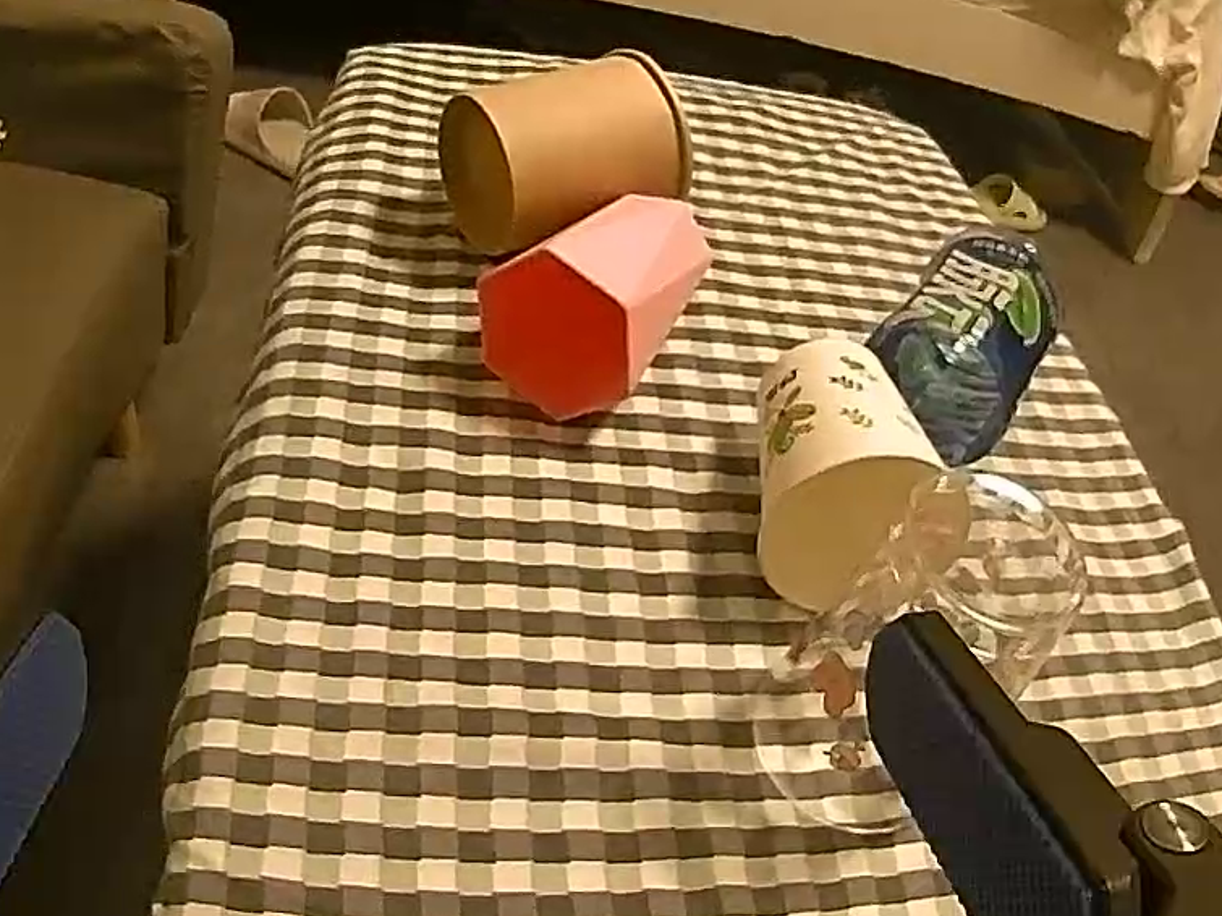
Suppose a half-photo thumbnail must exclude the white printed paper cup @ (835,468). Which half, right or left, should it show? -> Left
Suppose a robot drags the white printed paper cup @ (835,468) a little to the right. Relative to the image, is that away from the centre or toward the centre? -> Away from the centre
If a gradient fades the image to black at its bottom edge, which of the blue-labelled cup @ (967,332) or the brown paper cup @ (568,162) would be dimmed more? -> The blue-labelled cup
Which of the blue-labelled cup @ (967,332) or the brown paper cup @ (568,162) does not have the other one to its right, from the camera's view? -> The blue-labelled cup
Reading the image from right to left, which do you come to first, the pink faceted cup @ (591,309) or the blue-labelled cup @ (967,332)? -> The blue-labelled cup
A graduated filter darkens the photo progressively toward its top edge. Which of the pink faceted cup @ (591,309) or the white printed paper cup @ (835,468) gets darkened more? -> The pink faceted cup
